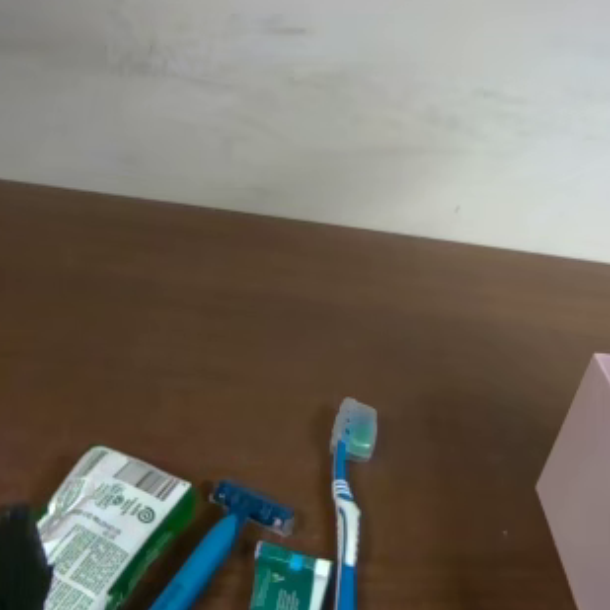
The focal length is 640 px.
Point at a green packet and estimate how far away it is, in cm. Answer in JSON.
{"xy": [123, 504], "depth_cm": 26.2}
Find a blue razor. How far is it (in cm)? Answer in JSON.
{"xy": [245, 504], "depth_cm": 30.0}
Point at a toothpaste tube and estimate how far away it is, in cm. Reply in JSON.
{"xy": [293, 575], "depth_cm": 27.1}
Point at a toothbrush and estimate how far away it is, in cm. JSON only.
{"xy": [354, 417], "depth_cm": 36.1}
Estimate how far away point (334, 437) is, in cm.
34.9
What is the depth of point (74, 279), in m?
0.47
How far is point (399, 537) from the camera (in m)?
0.31
